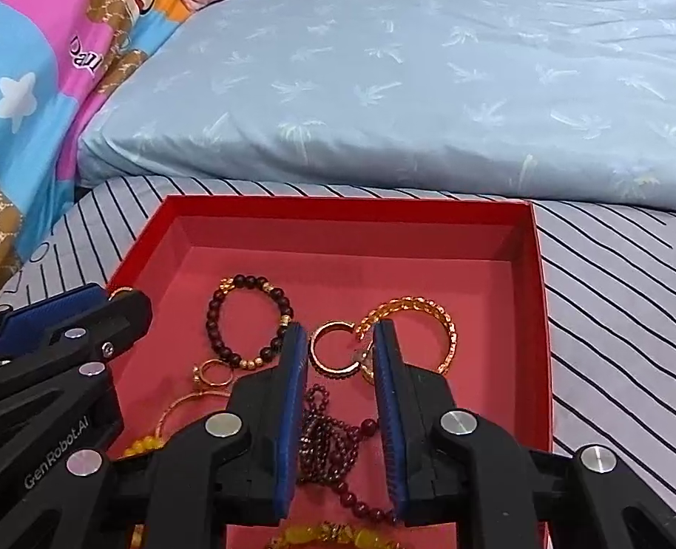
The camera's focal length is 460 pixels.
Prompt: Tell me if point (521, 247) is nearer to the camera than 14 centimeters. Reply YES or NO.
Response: NO

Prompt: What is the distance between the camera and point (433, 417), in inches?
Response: Point (433, 417) sits about 3.3 inches away.

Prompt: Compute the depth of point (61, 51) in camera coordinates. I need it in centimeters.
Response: About 40.5 centimeters.

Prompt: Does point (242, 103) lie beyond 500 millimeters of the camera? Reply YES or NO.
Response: NO

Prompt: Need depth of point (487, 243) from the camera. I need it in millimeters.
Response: Around 267 millimeters.

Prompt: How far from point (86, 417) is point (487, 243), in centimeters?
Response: 23.5 centimeters

